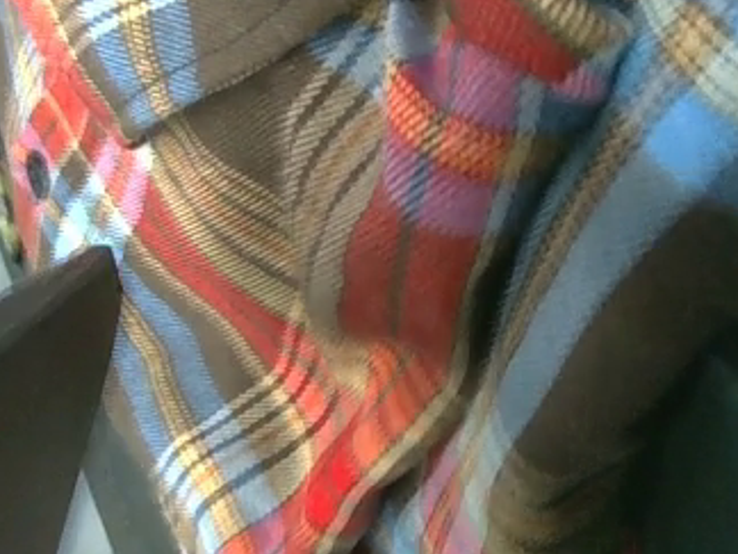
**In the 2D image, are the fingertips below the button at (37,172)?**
yes

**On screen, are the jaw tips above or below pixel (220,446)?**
above

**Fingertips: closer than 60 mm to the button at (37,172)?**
no

